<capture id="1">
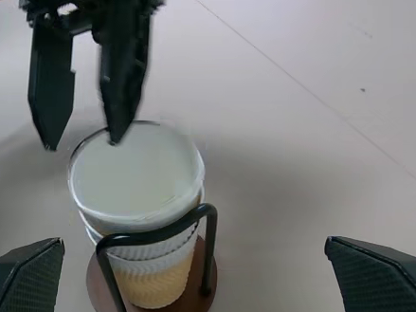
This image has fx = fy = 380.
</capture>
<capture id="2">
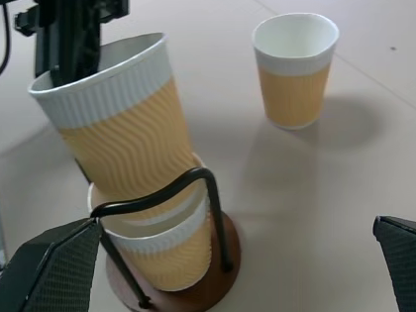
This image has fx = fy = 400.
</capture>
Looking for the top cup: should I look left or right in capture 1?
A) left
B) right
A
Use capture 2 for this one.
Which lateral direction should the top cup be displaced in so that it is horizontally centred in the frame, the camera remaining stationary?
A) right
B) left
B
